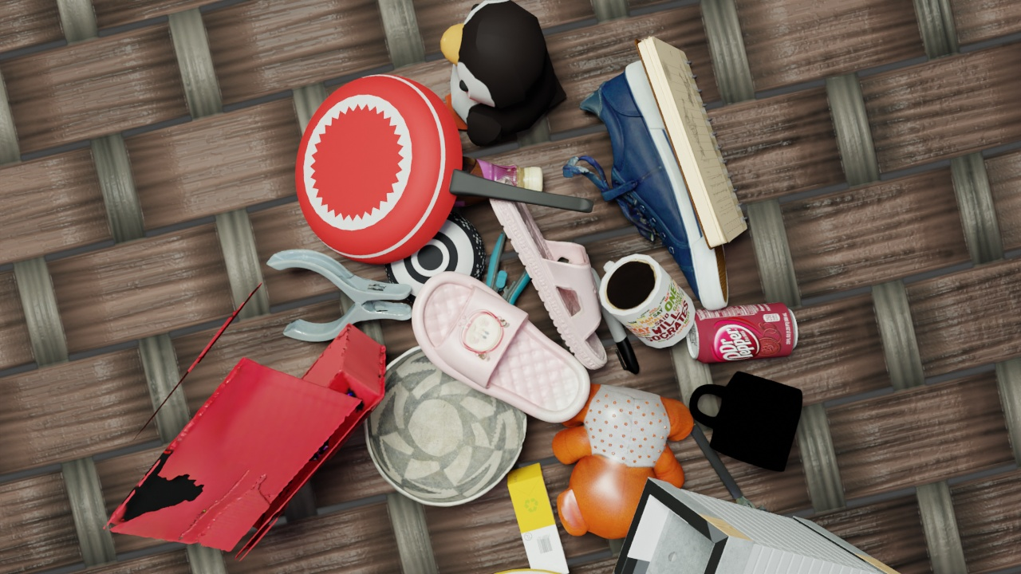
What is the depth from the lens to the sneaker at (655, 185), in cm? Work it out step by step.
Edge pixels: (606, 81), (707, 309)
True size across the view ~ 28.6 cm
Size in pixels = sqrt((707 - 606)**2 + (309 - 81)**2) = 249 px
Focal length ~ 730 px
Distance from the camera = focal length * true size / size in pixels = 730 * 28.6 / 249 = 83.8 cm
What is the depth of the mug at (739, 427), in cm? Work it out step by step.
Edge pixels: (689, 400), (796, 431)
True size across the view ~ 12.8 cm
Size in pixels = sqrt((796 - 689)**2 + (431 - 400)**2) = 111 px
Distance from the camera = focal length * true size / size in pixels = 730 * 12.8 / 111 = 84.2 cm
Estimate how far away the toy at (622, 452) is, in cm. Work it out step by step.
Edge pixels: (618, 386), (618, 538)
True size across the view ~ 17.6 cm
Size in pixels = 538 - 386 = 152 px
Distance from the camera = focal length * true size / size in pixels = 730 * 17.6 / 152 = 84.5 cm
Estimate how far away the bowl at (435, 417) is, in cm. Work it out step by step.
Edge pixels: (385, 375), (517, 460)
True size across the view ~ 17.9 cm
Size in pixels = sqrt((517 - 385)**2 + (460 - 375)**2) = 157 px
Distance from the camera = focal length * true size / size in pixels = 730 * 17.9 / 157 = 83.2 cm
